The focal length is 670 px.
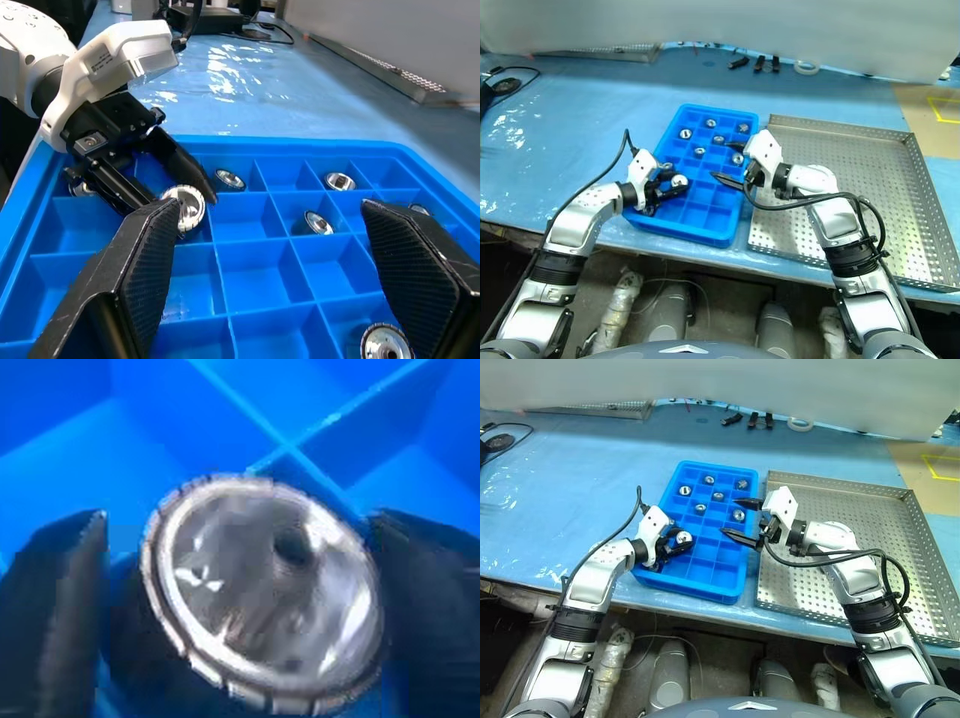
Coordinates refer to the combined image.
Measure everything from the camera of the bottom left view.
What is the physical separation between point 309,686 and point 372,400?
0.068 m

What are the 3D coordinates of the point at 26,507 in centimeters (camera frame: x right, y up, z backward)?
(-4.9, 0.7, -14.8)

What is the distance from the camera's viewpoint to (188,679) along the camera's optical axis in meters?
0.089

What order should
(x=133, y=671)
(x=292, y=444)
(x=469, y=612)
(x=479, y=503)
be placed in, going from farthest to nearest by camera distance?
(x=479, y=503) → (x=292, y=444) → (x=133, y=671) → (x=469, y=612)

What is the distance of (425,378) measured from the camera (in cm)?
14.7

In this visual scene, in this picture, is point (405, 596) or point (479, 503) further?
point (479, 503)

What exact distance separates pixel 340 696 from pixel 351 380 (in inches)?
4.21

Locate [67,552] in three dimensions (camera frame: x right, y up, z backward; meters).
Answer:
(-0.023, -0.002, -0.087)

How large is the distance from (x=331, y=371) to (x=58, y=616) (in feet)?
0.412

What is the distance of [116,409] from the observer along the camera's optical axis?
0.539 feet

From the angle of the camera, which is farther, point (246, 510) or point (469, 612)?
point (246, 510)

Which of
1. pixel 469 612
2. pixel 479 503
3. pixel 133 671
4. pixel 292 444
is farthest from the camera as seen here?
pixel 479 503

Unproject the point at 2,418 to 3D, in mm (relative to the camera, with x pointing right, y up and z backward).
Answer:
(-54, 27, -146)

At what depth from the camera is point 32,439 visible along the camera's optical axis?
0.157 metres

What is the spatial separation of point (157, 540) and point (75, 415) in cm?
7.9

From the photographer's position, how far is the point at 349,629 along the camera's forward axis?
9.3 cm

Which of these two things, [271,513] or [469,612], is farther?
[271,513]

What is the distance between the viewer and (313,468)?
124mm

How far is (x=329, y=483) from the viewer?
0.402 ft

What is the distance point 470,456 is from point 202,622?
9.6cm

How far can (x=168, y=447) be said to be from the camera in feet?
0.520

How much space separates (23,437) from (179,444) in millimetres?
38

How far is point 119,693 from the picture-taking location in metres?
0.103
